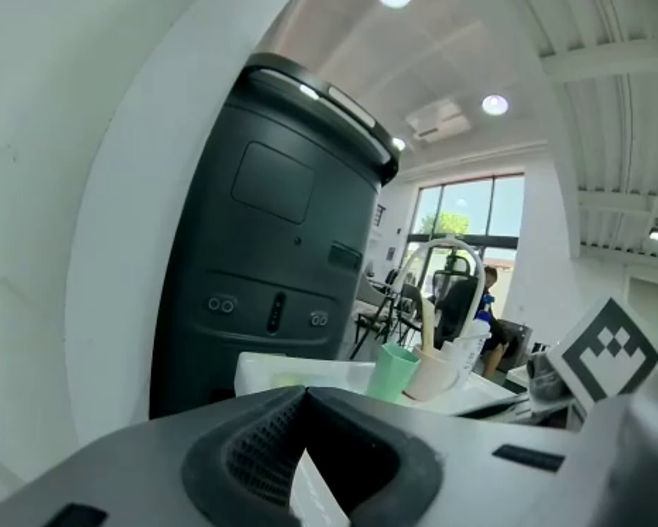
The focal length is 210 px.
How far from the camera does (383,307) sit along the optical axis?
1802mm

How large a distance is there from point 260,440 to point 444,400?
49.3cm

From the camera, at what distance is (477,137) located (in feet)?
13.87

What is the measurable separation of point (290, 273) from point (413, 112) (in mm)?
5839

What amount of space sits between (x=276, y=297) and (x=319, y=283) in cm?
11.0

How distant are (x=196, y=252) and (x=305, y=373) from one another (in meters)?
0.28

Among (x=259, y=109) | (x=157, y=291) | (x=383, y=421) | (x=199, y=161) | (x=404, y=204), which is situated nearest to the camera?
(x=383, y=421)

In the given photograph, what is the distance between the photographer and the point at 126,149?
0.09 meters

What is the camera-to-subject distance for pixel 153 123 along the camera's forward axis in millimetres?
111

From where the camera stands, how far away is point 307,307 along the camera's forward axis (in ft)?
1.53

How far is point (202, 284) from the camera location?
13.19 inches

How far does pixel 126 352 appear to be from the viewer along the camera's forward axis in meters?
0.15

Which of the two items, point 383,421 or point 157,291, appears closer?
point 383,421

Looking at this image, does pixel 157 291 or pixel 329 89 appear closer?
pixel 157 291

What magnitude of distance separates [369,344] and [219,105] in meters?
2.58

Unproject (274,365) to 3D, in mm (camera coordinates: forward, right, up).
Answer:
(286, -79, -151)

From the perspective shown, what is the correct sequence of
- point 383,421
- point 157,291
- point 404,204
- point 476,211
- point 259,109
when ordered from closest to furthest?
1. point 383,421
2. point 157,291
3. point 259,109
4. point 476,211
5. point 404,204

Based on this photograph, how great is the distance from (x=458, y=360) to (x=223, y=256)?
54.4 cm

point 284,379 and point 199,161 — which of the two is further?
point 199,161

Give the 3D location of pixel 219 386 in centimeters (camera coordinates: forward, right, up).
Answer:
(35.7, -22.0, -25.1)

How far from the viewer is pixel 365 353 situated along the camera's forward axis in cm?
204.4

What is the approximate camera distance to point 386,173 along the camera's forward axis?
591 mm

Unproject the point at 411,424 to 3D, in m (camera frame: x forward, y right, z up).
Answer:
(0.060, 0.030, -0.054)
